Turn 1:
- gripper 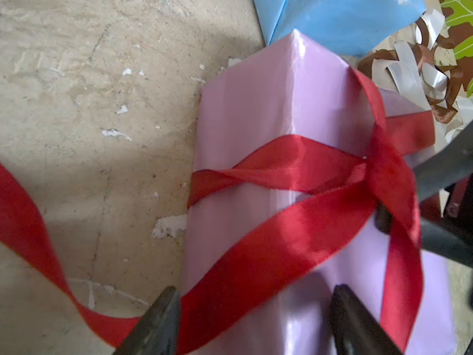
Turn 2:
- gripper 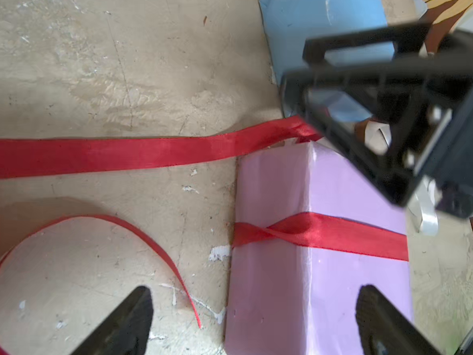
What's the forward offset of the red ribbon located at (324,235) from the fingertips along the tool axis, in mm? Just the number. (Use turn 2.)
63
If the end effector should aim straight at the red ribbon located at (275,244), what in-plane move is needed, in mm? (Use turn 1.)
right by 5, then up by 22
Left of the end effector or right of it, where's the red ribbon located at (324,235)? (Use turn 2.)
right
